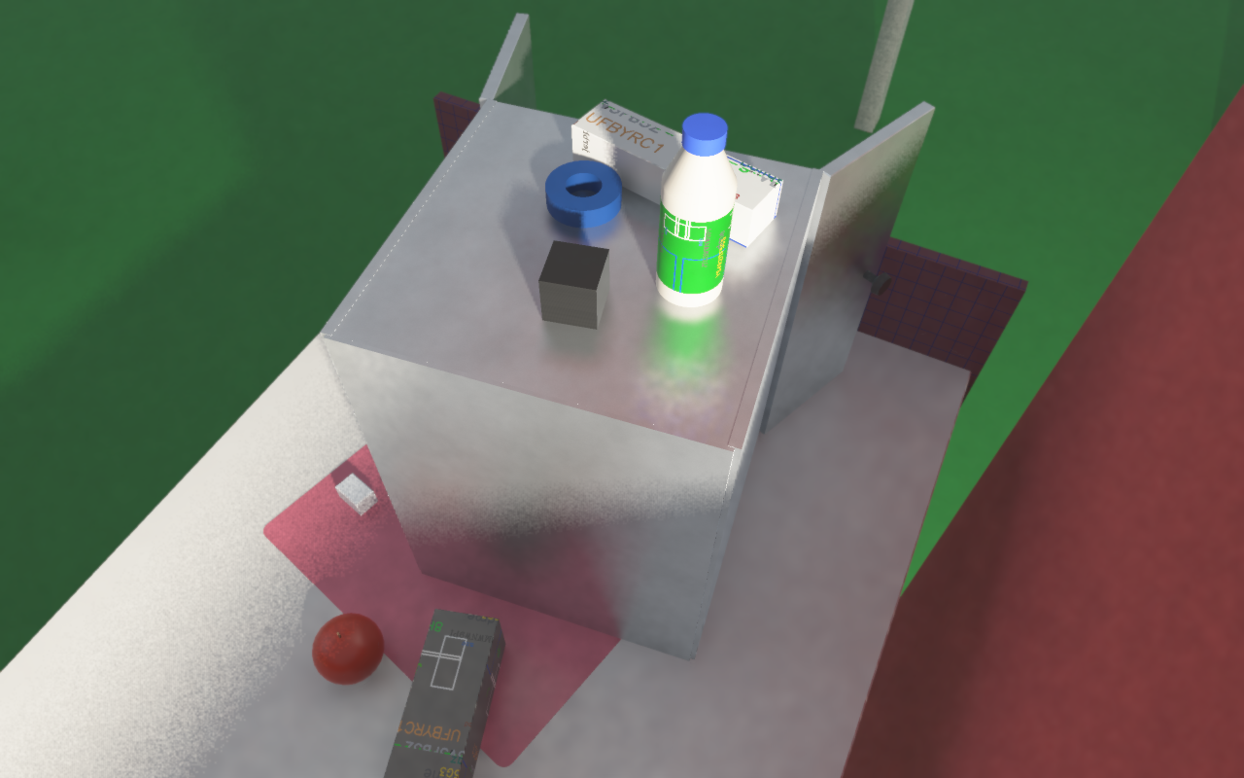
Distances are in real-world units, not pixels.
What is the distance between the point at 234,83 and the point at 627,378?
116.21 inches

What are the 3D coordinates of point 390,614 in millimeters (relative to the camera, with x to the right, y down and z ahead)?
(-262, 254, 962)

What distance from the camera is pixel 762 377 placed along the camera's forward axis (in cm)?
63.3

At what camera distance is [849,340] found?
1112 millimetres

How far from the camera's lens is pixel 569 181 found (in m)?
0.742

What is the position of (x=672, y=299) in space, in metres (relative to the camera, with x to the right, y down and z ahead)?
(0.040, -0.071, 0.674)

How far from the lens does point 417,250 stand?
2.330 ft

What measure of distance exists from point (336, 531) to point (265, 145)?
7.200 feet

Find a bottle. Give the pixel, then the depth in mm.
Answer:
[696, 215], 599 mm

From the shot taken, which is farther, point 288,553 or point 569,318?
point 288,553

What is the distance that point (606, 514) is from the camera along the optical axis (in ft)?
2.389

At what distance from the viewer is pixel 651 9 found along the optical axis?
3334mm

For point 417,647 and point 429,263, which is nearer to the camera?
point 429,263

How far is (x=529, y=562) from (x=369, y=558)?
0.247 m

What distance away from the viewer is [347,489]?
1.028m

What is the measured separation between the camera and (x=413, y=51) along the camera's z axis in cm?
314.4

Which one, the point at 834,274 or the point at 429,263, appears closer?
the point at 429,263

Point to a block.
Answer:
(357, 494)

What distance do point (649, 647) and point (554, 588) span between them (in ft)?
0.435
